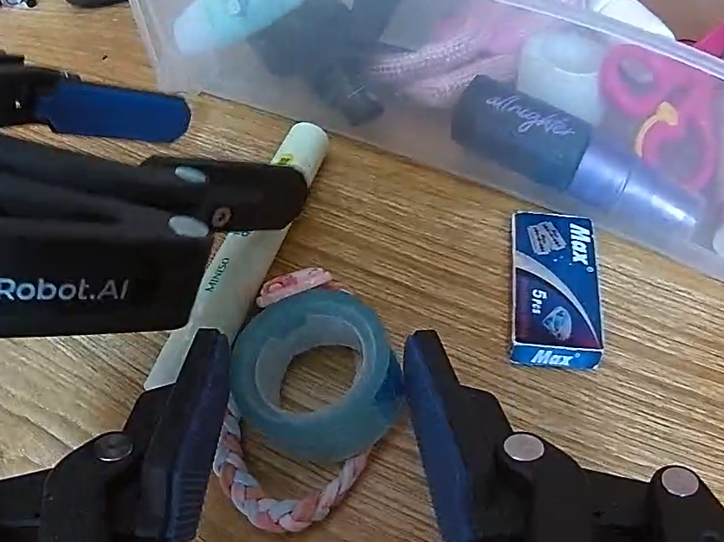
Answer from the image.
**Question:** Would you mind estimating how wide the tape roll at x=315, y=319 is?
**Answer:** 3.9 cm

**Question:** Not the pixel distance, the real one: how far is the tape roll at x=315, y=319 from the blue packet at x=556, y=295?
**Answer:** 6.9 cm

